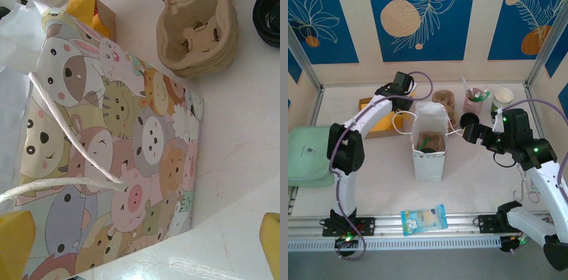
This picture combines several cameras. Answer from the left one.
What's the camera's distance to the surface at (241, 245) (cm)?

approx. 30.1 cm

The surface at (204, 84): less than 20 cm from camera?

no

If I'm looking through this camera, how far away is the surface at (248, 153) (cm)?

approx. 31.2 cm

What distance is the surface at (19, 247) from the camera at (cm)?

approx. 8.6 cm

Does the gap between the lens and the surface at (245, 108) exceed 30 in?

no

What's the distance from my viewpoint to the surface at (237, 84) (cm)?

approx. 33.3 cm

